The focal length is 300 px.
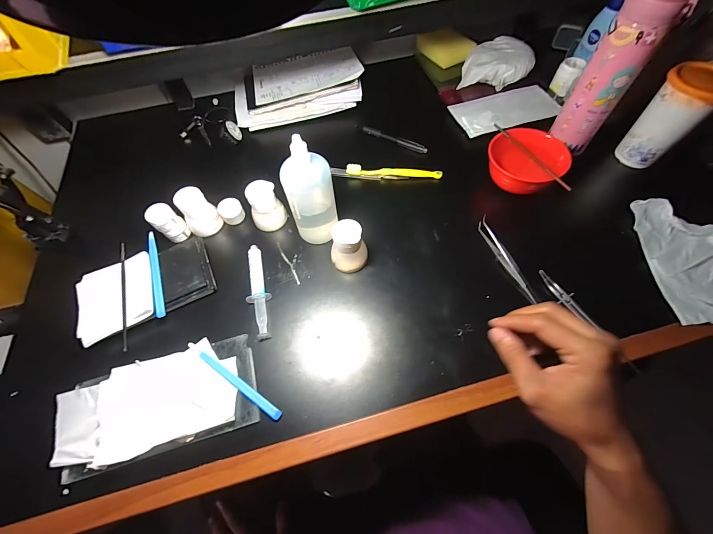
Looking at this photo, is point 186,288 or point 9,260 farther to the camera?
point 9,260

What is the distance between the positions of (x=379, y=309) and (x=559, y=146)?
1.147 ft

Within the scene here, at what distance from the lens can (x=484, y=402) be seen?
1.053ft

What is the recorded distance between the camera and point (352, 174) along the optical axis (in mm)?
495

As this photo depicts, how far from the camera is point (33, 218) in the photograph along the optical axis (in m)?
0.415

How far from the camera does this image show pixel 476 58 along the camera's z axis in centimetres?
57.6

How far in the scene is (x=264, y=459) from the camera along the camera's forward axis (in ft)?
1.022

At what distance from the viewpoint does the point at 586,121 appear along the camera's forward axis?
44.5 cm

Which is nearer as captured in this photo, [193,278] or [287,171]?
[287,171]

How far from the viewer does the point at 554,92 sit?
578mm

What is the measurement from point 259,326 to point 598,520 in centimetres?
39.2

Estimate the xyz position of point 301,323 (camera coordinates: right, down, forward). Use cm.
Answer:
(-7.0, 7.2, 38.4)

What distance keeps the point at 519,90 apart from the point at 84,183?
32.60 inches

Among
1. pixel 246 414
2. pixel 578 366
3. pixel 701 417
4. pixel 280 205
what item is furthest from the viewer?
pixel 701 417

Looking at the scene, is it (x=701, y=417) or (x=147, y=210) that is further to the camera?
(x=701, y=417)

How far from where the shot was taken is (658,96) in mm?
417

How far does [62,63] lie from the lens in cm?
37.1

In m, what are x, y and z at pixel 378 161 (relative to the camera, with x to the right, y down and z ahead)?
(0.042, -0.199, 0.566)

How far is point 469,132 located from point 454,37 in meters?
0.283

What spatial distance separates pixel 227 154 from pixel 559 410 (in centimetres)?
62.3

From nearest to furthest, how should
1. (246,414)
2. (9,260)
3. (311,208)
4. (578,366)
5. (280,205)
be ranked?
(578,366)
(246,414)
(311,208)
(280,205)
(9,260)

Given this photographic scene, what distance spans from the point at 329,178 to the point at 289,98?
0.962 feet

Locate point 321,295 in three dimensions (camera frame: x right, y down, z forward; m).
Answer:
(-0.047, 0.039, 0.402)
